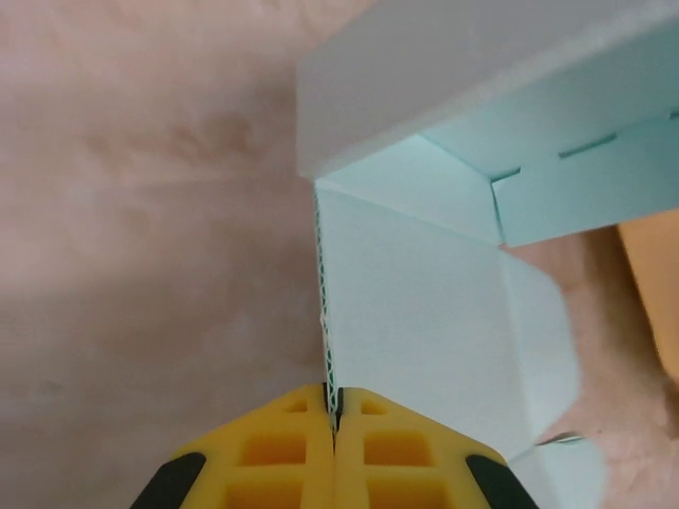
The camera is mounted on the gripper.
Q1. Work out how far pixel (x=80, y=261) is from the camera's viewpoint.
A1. 16.4 cm

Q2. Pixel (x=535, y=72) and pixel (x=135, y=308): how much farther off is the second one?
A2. 8.3 cm

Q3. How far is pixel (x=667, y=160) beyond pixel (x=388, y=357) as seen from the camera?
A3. 3.6 cm

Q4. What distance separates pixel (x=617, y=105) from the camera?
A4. 16.0 cm

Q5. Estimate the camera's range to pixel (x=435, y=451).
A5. 6.4 cm

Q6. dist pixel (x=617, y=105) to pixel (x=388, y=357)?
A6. 13.3 cm

